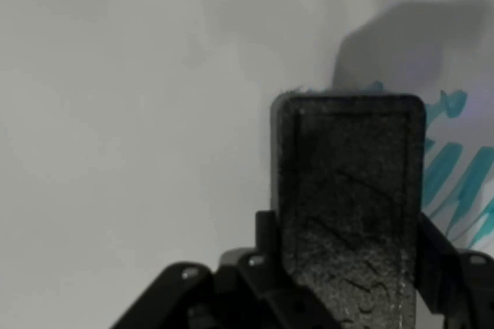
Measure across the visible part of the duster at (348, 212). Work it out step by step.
Actual span ≈ 4.8 cm
Edge pixels: (274, 208), (418, 216)
Span in the image = sqrt((418 - 274)^2 + (216 - 208)^2) = 144 px
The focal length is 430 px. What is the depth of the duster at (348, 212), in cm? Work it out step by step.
Distance from the camera = focal length * actual span / span in the image = 430 * 4.8 / 144 = 14.3 cm
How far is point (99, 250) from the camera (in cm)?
18.6
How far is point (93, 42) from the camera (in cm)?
17.9
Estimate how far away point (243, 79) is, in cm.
18.5
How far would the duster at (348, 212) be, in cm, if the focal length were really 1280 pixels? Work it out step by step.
Distance from the camera = focal length * actual span / span in the image = 1280 * 4.8 / 144 = 42.7 cm
